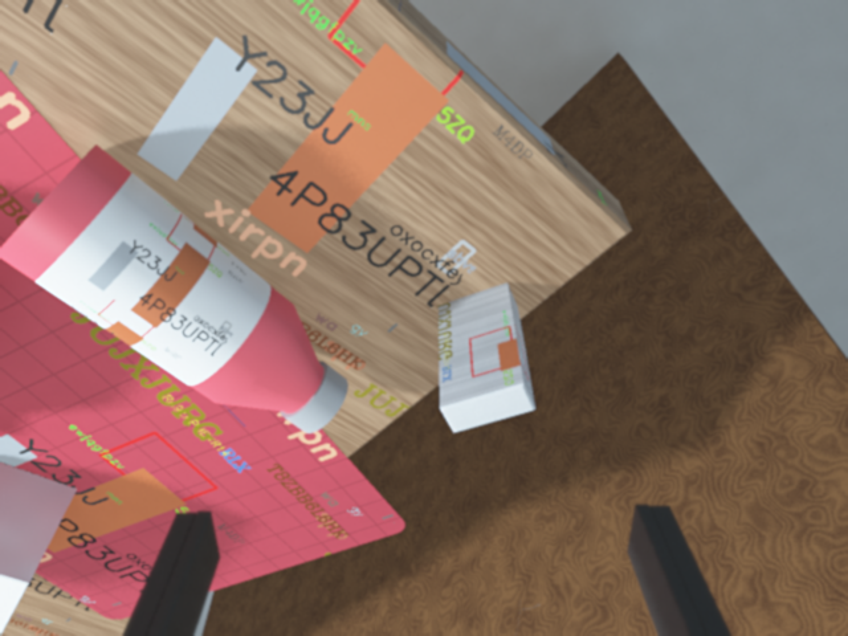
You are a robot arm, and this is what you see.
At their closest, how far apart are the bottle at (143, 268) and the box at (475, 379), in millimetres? 47
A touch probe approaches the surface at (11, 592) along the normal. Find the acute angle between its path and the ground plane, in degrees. 90
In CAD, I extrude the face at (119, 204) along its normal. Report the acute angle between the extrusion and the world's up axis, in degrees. 69
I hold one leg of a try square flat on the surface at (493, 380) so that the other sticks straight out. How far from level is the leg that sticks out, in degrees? 0
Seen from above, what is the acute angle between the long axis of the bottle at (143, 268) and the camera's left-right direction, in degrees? 49
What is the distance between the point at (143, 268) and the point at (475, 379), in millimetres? 126
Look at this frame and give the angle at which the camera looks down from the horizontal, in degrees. 52
